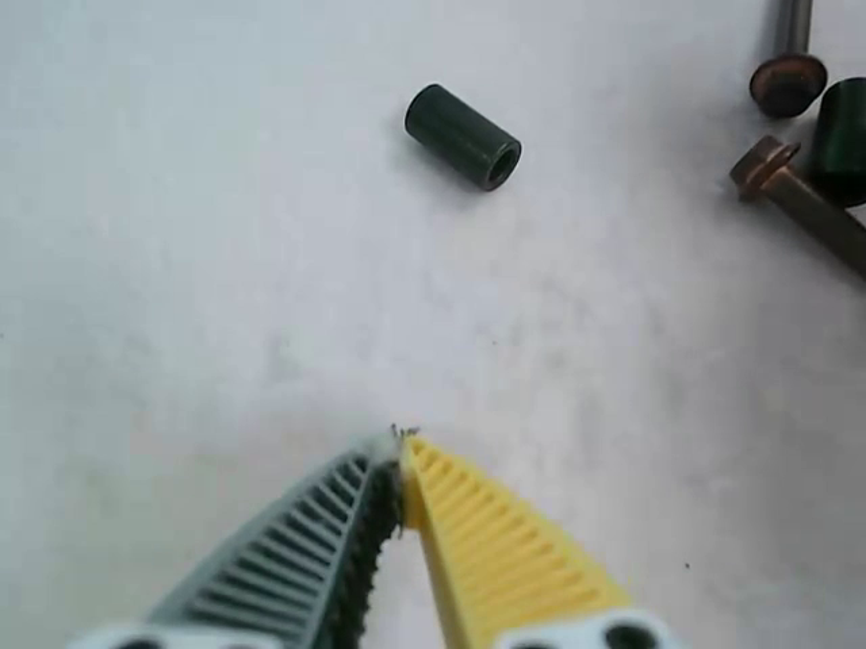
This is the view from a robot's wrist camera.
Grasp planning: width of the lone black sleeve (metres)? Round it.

0.02 m

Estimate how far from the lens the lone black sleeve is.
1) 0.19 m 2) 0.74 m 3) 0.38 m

1

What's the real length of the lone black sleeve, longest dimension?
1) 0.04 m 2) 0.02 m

1

